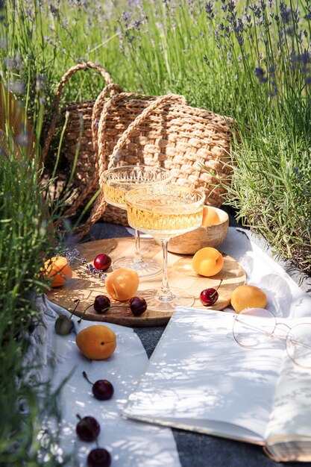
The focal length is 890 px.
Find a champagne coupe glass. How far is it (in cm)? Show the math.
Location: (164, 226)
Endpoints: (164, 186), (167, 311)
Size in the image = sqrt((167 - 164)**2 + (311 - 186)**2) = 125 px
Real size ~ 16.2 cm
Depth = focal length * real size / size in the image = 890 * 16.2 / 125 = 115.3 cm
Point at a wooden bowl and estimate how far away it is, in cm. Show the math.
Location: (201, 236)
Endpoints: (171, 252), (228, 221)
Size in the image = sqrt((228 - 171)**2 + (252 - 221)**2) = 65 px
Real size ~ 9.4 cm
Depth = focal length * real size / size in the image = 890 * 9.4 / 65 = 128.7 cm
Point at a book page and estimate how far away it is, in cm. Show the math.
Location: (207, 378)
Endpoints: (148, 366), (273, 393)
Size in the image = sqrt((273 - 148)**2 + (393 - 366)**2) = 128 px
Real size ~ 14.1 cm
Depth = focal length * real size / size in the image = 890 * 14.1 / 128 = 98.0 cm
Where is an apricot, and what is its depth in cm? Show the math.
Location: (96, 342)
Endpoints: (75, 339), (115, 344)
Size in the image = sqrt((115 - 75)**2 + (344 - 339)**2) = 40 px
Real size ~ 4.7 cm
Depth = focal length * real size / size in the image = 890 * 4.7 / 40 = 104.6 cm
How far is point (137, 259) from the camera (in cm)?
128.9
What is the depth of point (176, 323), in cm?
108.5
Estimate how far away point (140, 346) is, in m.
1.07
